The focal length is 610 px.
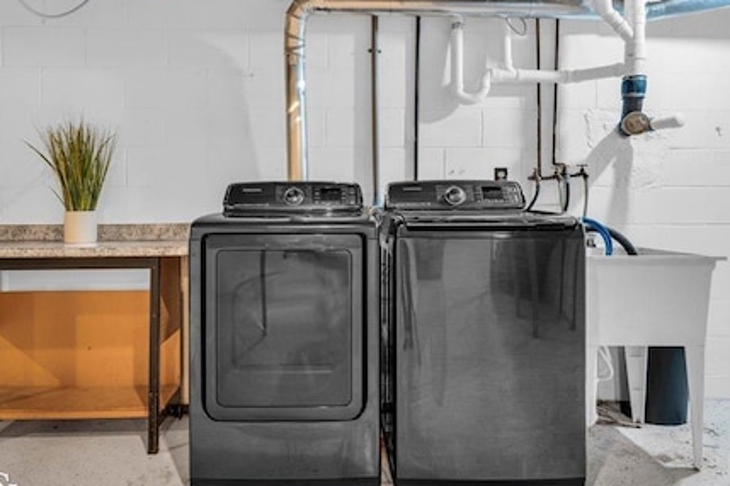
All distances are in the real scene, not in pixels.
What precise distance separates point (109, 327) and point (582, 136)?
107 inches

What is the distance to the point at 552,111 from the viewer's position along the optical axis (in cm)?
338

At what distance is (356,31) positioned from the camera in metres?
3.26

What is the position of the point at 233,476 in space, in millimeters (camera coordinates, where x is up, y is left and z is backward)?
(-862, 487, -2289)

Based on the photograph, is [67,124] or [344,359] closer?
[344,359]

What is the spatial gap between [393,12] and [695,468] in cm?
247

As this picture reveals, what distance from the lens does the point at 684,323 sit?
261 centimetres

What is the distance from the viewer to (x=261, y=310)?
2260 mm

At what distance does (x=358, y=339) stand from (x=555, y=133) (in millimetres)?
1800

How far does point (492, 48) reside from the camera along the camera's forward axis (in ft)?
11.0

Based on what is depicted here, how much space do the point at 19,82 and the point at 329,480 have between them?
2515 mm

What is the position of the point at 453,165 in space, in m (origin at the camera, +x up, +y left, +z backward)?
(0.42, -0.48, -3.34)

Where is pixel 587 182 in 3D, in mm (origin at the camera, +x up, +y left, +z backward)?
(332, -1205, -3368)

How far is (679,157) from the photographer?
3.45 metres

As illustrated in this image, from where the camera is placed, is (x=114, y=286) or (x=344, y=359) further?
(x=114, y=286)

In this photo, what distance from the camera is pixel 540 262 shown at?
2263 mm

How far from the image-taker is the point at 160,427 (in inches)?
117

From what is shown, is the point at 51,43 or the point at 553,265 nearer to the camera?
the point at 553,265

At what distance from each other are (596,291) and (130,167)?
7.70ft

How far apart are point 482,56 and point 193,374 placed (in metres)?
2.26

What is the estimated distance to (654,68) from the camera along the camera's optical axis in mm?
3425
